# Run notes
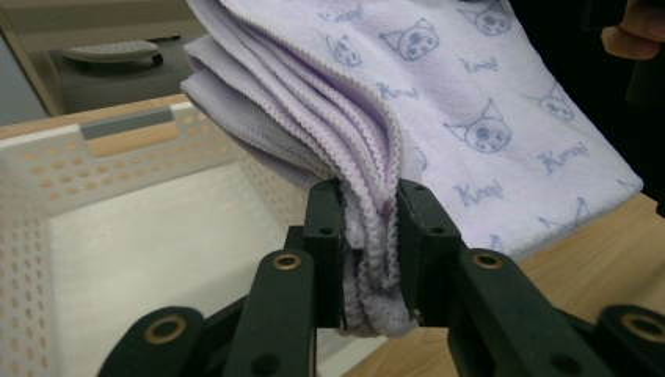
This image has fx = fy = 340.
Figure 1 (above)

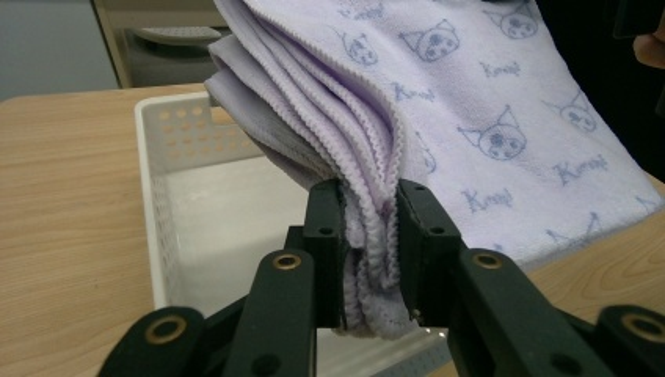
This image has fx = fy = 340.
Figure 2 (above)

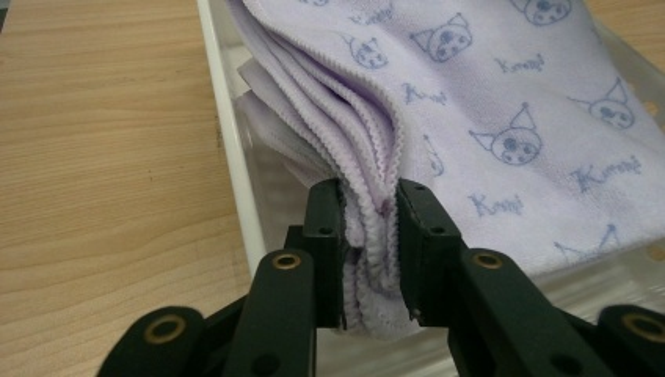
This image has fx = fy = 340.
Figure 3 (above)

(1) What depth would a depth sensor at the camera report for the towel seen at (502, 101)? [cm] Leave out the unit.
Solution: 16.4
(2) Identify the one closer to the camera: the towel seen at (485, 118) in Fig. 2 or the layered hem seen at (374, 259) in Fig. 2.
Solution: layered hem
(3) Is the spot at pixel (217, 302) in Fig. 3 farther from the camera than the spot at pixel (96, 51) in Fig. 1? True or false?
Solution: false
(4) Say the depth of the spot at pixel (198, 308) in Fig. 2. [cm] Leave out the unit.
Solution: 26.4
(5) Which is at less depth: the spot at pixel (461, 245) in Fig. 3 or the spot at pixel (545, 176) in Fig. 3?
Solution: spot at pixel (461, 245) in Fig. 3
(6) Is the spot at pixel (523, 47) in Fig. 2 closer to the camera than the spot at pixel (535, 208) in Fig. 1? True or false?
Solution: false
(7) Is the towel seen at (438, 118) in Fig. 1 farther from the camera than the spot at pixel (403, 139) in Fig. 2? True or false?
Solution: true
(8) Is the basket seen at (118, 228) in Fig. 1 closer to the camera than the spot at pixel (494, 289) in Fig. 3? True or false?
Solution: false
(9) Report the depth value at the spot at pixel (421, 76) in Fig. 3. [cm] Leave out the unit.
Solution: 16.6
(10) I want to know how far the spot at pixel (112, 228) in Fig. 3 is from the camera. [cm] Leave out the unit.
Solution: 19.1
